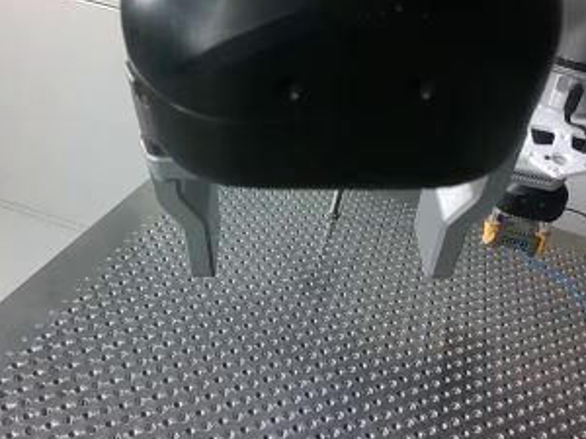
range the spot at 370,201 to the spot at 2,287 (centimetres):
116
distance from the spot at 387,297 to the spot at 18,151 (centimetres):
144
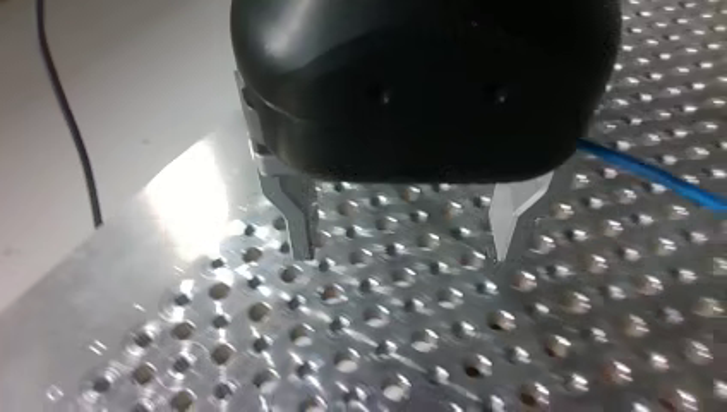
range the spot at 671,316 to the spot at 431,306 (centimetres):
8
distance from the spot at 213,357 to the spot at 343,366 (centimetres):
5
